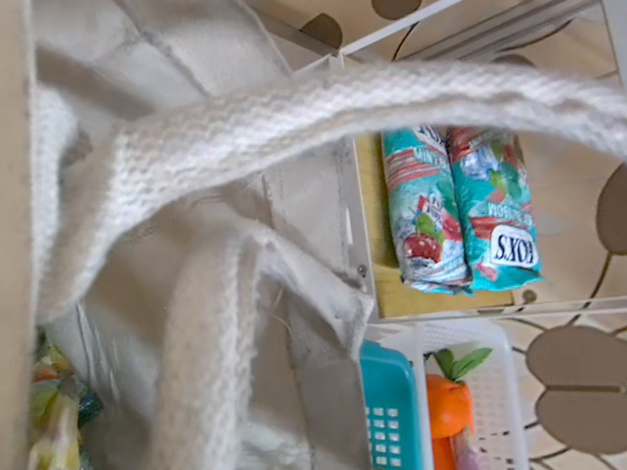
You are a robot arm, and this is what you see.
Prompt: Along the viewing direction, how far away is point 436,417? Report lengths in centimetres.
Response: It's about 71 cm away.

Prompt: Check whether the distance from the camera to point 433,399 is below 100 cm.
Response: Yes.

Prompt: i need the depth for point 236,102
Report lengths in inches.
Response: That's 4 in.

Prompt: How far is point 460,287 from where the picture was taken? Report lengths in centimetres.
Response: Somewhere near 48 cm.

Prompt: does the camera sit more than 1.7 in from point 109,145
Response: Yes.

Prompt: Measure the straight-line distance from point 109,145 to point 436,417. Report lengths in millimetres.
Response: Estimated: 678 mm.

